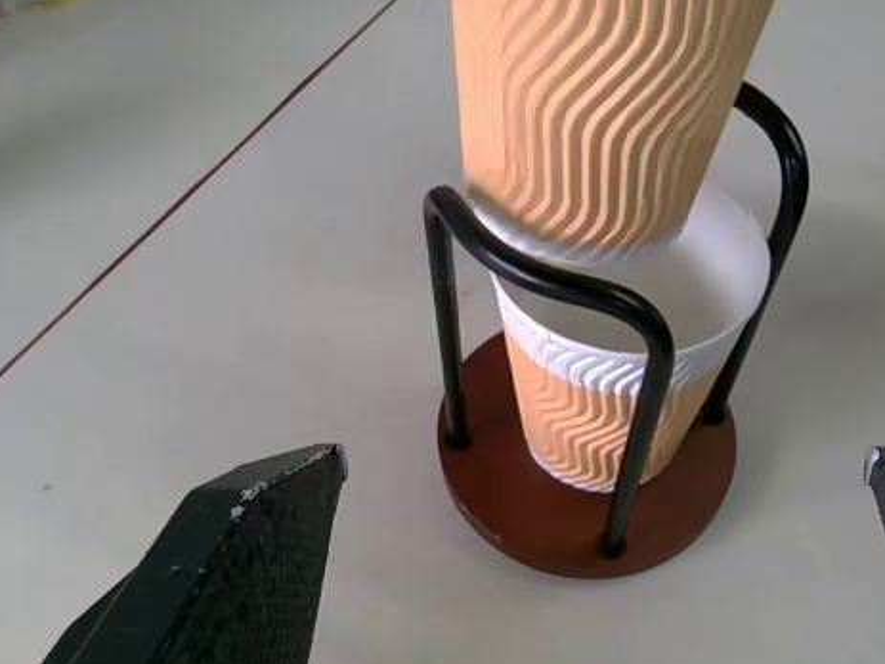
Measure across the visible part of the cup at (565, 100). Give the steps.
True size ≈ 5.1 cm
Edges: (459, 100), (733, 100)
Size in pixels = 733 − 459 = 274 px
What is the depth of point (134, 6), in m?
0.387
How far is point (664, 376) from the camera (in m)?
0.160
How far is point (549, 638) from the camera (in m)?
0.223
